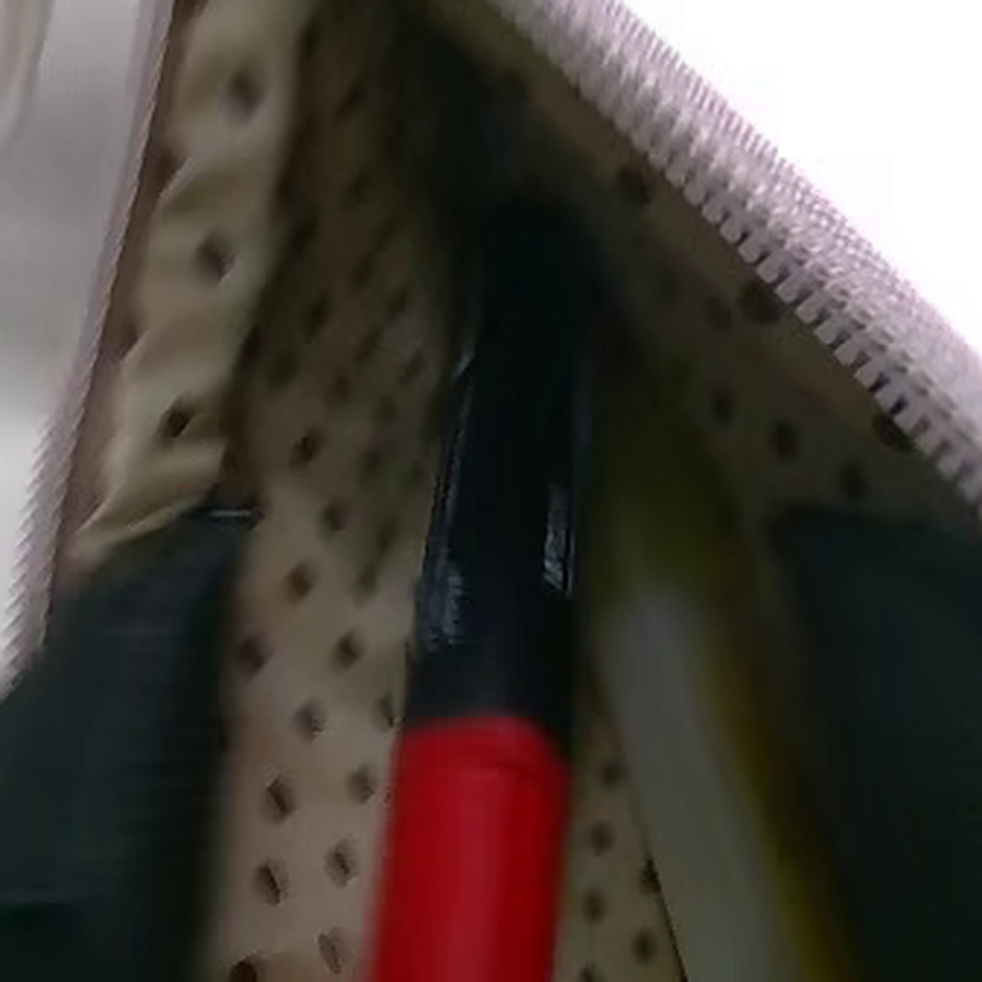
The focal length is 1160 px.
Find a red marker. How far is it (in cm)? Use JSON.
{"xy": [458, 971], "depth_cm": 9.0}
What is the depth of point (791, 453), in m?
0.100
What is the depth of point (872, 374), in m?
0.076
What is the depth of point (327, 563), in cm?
10.6
